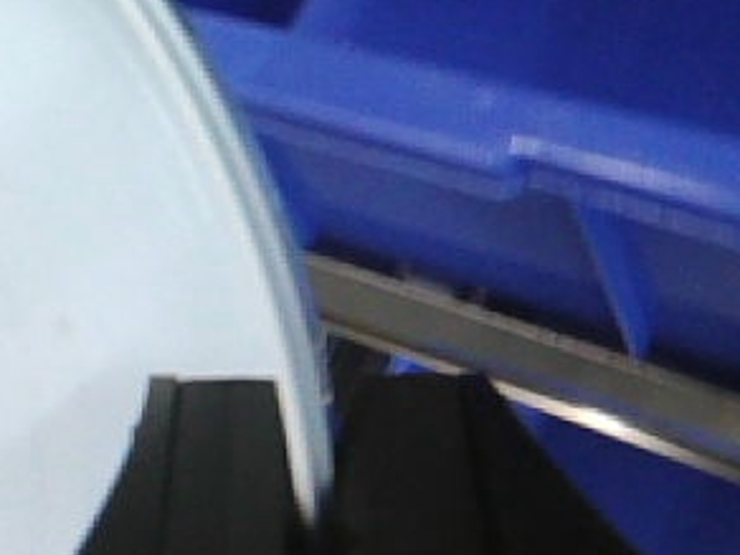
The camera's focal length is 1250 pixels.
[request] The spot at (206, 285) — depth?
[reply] 0.127m.
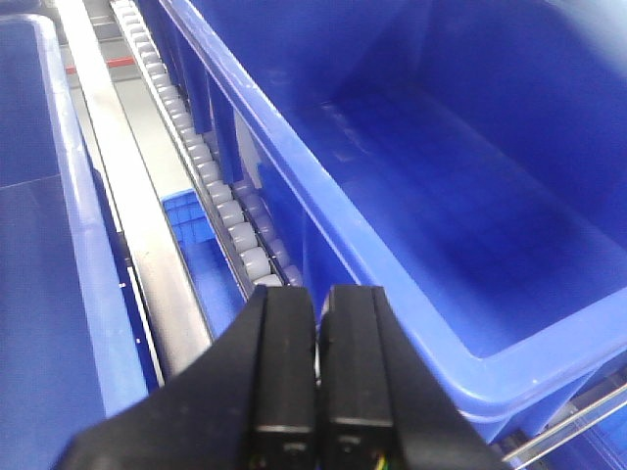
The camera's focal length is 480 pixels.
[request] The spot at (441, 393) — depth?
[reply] 0.081m.
